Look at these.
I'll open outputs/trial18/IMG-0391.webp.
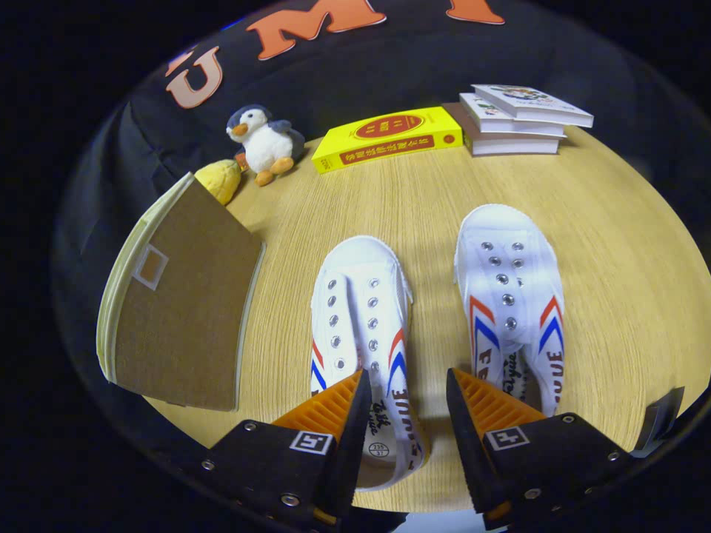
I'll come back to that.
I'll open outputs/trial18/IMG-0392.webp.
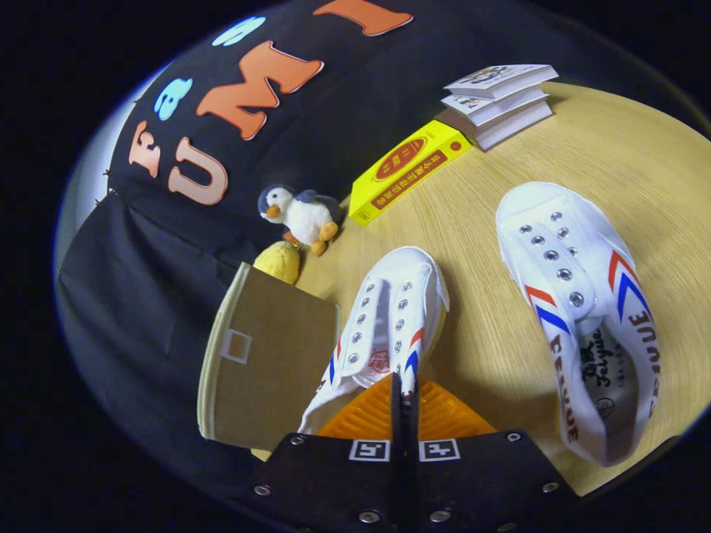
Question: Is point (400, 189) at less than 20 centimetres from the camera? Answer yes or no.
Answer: No.

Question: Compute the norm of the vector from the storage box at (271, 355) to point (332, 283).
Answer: 23.8 centimetres.

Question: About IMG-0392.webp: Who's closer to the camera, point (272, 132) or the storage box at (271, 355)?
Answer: The storage box at (271, 355).

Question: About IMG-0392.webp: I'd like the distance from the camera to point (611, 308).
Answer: 7.3 centimetres.

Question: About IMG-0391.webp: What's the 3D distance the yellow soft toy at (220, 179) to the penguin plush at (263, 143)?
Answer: 14.6 centimetres.

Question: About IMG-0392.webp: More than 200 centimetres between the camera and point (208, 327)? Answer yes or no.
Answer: No.

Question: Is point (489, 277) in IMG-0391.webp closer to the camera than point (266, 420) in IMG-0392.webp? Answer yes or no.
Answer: Yes.

